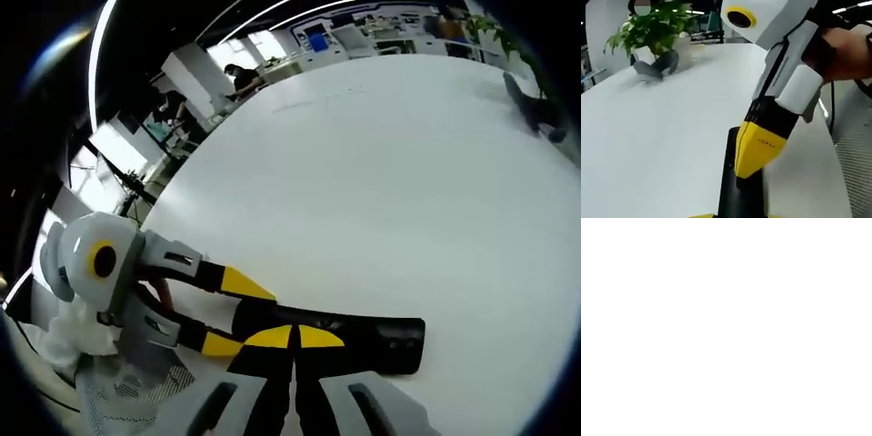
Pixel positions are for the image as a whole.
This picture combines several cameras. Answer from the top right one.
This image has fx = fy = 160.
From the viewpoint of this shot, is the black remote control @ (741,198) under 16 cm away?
Yes
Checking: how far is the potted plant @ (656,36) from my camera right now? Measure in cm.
50.3 cm
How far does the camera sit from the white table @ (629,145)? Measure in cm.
21.2 cm
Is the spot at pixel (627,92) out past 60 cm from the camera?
No
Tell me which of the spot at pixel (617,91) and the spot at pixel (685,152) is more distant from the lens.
The spot at pixel (617,91)
